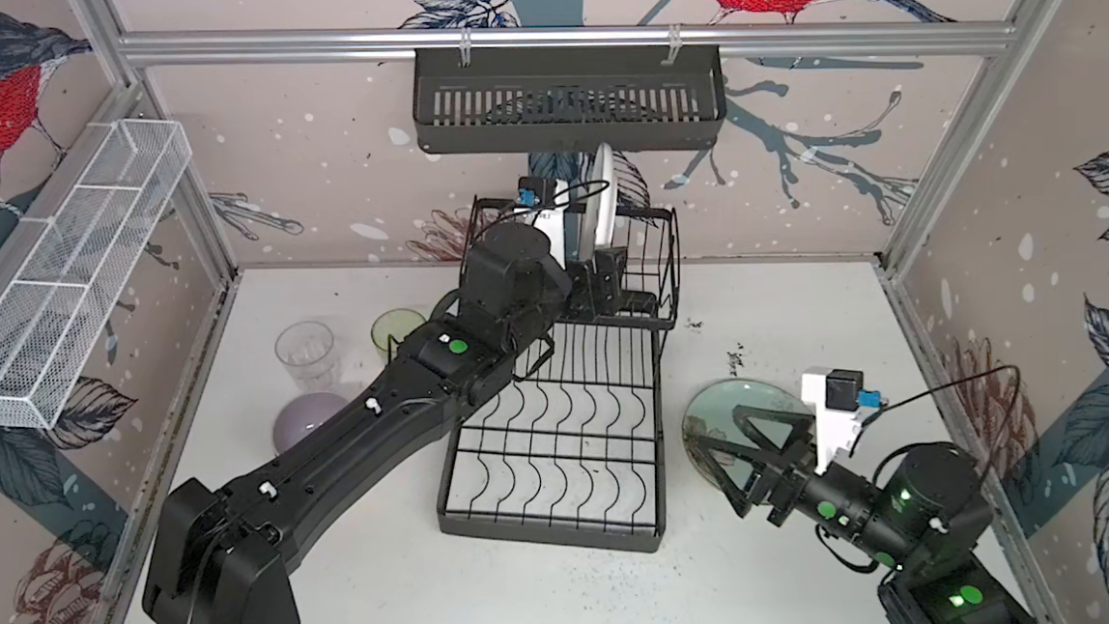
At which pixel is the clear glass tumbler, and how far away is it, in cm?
(305, 350), 108.1 cm
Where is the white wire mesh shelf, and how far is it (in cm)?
(33, 342), 73.0 cm
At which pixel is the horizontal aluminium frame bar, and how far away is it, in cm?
(430, 39), 93.9 cm
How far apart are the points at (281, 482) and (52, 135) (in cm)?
64.4
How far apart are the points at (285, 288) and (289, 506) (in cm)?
83.4
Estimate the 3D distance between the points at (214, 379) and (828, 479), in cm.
89.1
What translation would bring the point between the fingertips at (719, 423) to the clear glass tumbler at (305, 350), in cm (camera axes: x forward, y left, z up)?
37.5, 53.2, 6.0
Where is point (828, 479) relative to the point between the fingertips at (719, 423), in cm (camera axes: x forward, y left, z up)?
-7.4, -7.7, -4.0
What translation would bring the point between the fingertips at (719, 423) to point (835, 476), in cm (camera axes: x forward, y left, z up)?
-7.3, -8.4, -3.7
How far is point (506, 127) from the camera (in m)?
1.078
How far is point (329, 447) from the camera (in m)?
0.500
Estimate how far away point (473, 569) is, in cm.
89.2
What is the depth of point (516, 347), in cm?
62.6
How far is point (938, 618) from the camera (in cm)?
54.4
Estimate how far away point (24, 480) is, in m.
0.797
